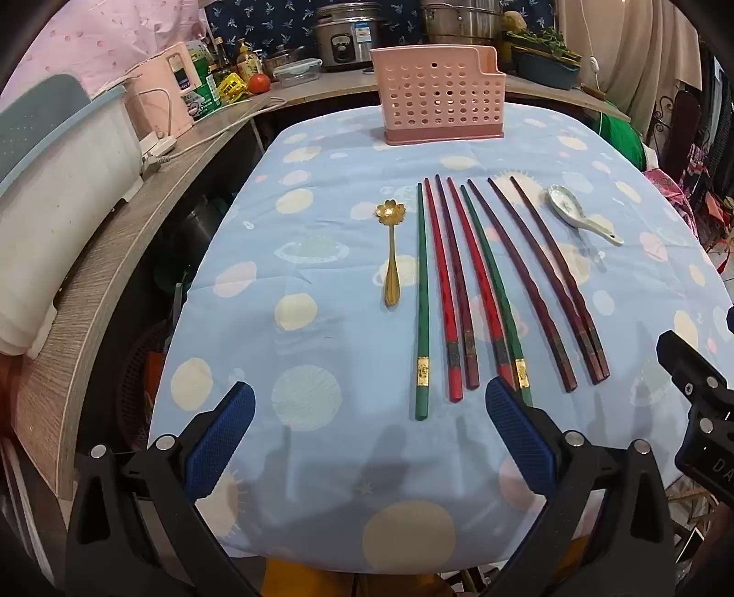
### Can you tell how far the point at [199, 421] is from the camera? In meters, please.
0.075m.

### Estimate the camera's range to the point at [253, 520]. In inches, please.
I'd say 5.0in.

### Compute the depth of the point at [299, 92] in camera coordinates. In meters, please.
Estimated at 0.572m.

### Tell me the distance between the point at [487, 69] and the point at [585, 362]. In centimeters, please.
Around 42.0cm.

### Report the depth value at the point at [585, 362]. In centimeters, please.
Looks like 15.1cm.

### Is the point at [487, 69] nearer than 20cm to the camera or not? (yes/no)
No.

